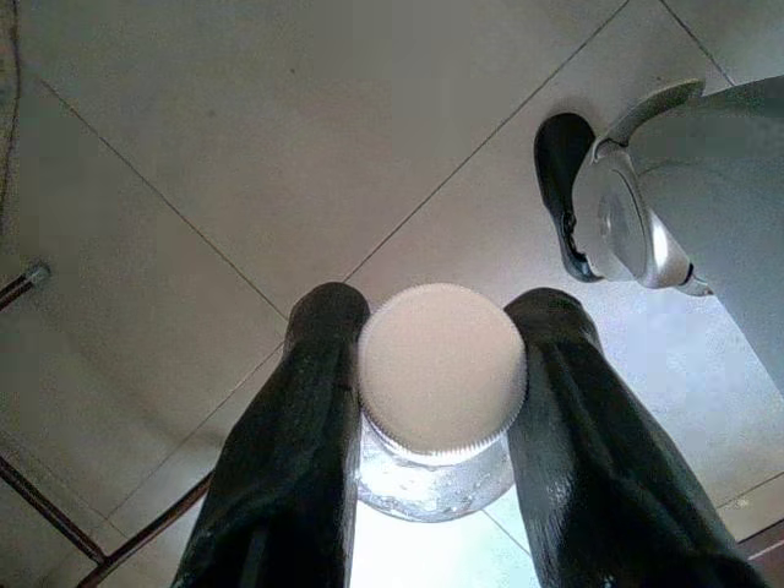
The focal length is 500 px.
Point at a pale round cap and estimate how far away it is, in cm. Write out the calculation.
Location: (442, 352)
Endpoints: (442, 284), (442, 463)
Size in the image = 463 − 284 = 179 px
True size ≈ 2.8 cm
Distance from the camera = focal length × true size ÷ size in the image = 500 × 2.8 ÷ 179 = 7.8 cm
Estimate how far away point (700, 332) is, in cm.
61.2
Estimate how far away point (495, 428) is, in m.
0.076
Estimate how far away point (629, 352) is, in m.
0.635
